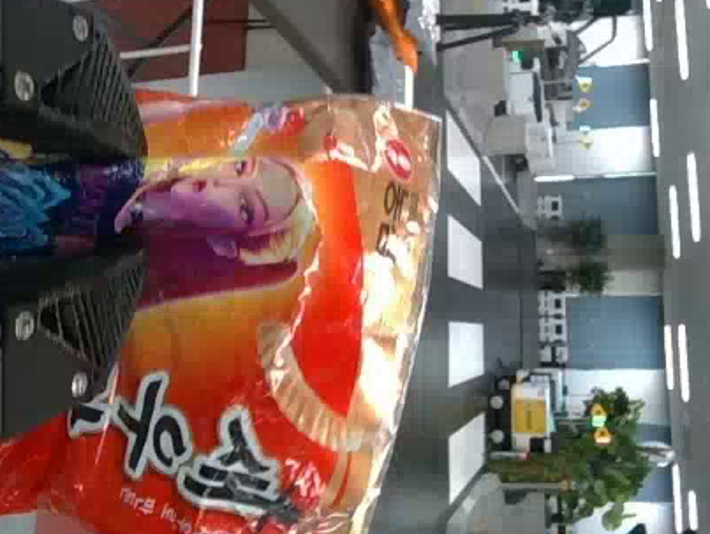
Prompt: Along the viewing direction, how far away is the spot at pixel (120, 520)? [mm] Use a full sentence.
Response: Measured from the camera, the spot at pixel (120, 520) is 177 millimeters away.

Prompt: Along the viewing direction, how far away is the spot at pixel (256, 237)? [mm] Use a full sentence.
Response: Measured from the camera, the spot at pixel (256, 237) is 174 millimeters away.

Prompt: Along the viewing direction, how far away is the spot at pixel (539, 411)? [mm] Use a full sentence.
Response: Measured from the camera, the spot at pixel (539, 411) is 6872 millimeters away.

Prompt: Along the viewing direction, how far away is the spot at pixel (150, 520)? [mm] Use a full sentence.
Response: Measured from the camera, the spot at pixel (150, 520) is 175 millimeters away.

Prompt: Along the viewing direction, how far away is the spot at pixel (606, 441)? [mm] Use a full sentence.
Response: Measured from the camera, the spot at pixel (606, 441) is 6877 millimeters away.

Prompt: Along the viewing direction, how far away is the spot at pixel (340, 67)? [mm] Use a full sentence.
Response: Measured from the camera, the spot at pixel (340, 67) is 1211 millimeters away.

